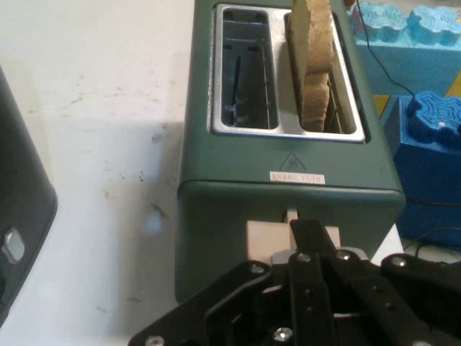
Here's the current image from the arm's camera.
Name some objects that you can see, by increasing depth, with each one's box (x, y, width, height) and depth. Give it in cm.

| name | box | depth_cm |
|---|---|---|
| green toaster | [175, 0, 230, 301] | 24.1 |
| bread slice | [287, 0, 47, 132] | 24.5 |
| blue plastic block | [385, 92, 76, 152] | 83.1 |
| blue plastic block | [351, 2, 110, 93] | 104.7 |

